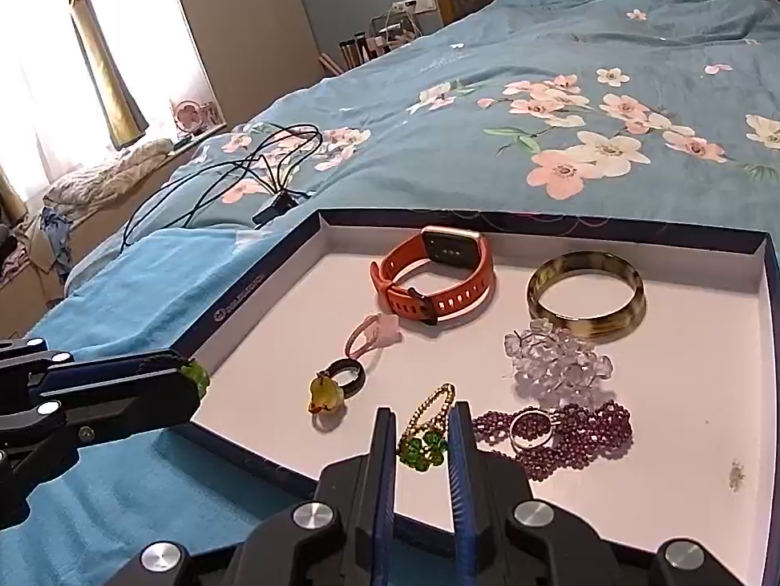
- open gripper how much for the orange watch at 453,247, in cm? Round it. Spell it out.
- seven centimetres
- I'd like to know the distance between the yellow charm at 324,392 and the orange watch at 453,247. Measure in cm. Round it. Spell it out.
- twelve centimetres
